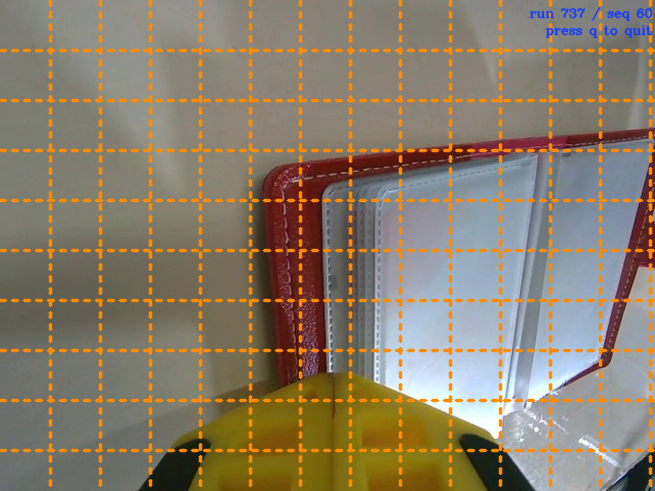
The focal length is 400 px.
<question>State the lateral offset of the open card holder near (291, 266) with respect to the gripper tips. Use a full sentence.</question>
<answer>The sideways correction needed to align the end effector with the open card holder near (291, 266) is 0.9 cm to the left.</answer>
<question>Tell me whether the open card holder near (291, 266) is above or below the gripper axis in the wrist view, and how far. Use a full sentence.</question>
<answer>The up/down offset of the open card holder near (291, 266) from the tool axis, in the gripper frame, is 3.2 cm up.</answer>
